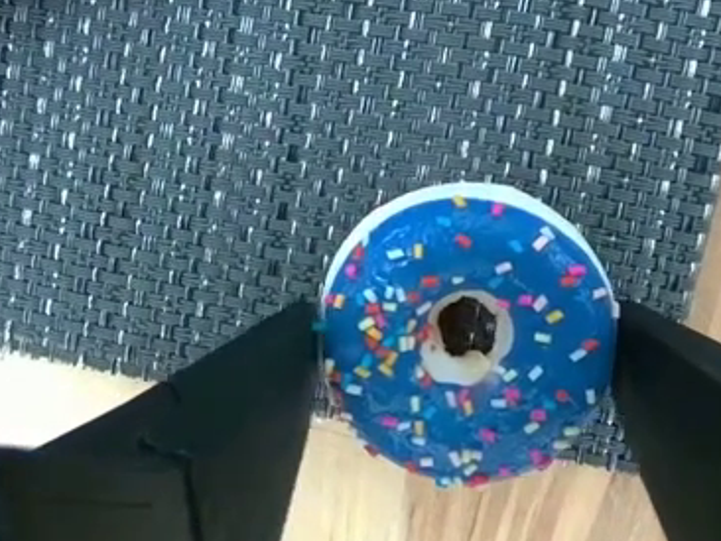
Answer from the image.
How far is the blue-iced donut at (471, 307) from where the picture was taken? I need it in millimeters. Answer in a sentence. The blue-iced donut at (471, 307) lies at roughly 101 millimeters from the camera.
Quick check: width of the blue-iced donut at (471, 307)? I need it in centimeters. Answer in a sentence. The blue-iced donut at (471, 307) has a width of 4.5 centimeters.
